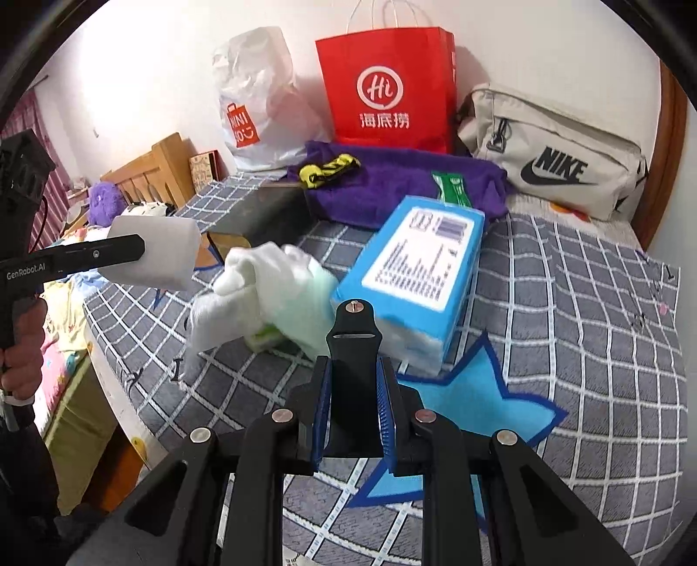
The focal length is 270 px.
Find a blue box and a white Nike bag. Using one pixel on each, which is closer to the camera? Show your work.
Blue box: pixel (414, 270), depth ≈ 19.9 cm
White Nike bag: pixel (560, 156), depth ≈ 28.3 cm
Comparison: 19.9 < 28.3
Closer to the camera: blue box
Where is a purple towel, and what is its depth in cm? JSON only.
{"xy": [388, 183], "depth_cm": 40.4}
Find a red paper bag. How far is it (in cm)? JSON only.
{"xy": [388, 81], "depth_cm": 34.5}
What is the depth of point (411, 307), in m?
0.18
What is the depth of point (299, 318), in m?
0.22
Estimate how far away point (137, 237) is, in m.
0.14
